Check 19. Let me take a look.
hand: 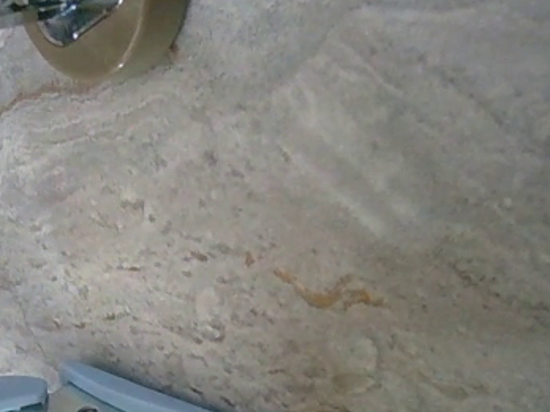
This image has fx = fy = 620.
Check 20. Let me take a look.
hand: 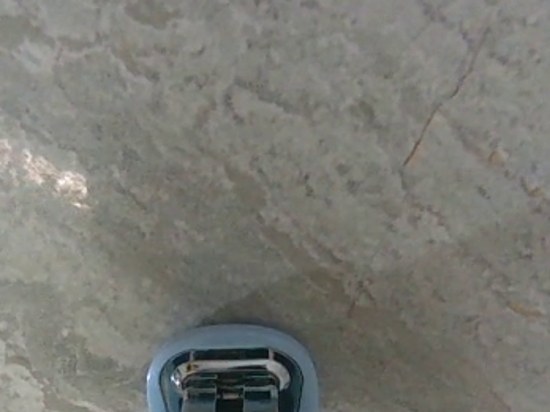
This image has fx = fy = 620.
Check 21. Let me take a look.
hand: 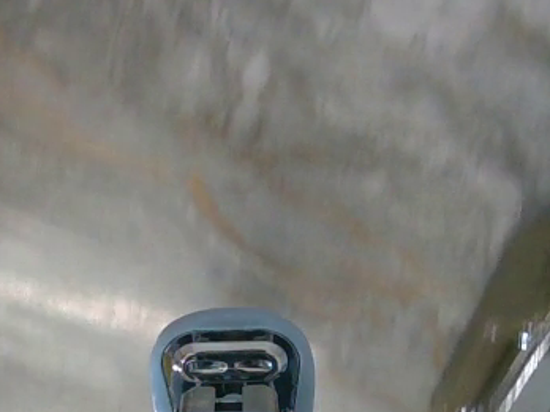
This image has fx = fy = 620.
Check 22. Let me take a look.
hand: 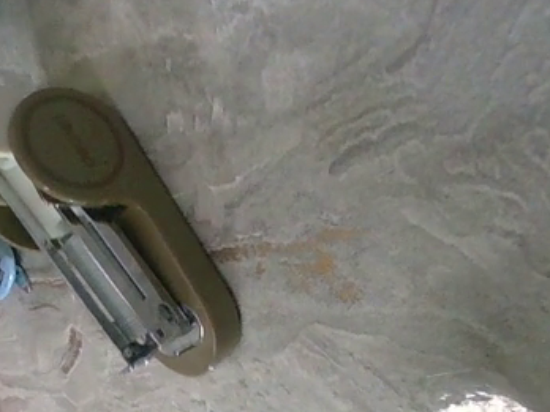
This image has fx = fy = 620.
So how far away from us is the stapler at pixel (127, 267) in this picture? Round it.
about 12cm

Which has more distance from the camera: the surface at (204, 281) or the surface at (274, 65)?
the surface at (204, 281)

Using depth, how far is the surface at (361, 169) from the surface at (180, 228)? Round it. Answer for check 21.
about 4cm

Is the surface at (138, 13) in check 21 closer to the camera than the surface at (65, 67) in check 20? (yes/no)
no

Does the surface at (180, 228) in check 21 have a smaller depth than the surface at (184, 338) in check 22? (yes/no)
no

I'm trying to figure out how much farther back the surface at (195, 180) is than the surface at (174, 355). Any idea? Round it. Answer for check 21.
about 5cm

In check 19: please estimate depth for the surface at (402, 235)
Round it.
about 8cm

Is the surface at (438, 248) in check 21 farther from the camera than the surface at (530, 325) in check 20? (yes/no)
yes

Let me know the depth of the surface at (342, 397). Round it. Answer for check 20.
about 11cm

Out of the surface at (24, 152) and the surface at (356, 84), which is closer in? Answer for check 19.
the surface at (356, 84)

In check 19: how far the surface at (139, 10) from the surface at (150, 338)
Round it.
about 6cm

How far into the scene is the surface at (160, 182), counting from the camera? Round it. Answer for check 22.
about 13cm

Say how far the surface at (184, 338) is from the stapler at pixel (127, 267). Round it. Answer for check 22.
about 2cm

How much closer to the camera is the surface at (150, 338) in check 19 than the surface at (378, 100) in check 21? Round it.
3cm

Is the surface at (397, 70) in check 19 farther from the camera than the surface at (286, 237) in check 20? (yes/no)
no

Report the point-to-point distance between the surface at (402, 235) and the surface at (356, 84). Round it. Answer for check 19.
about 2cm

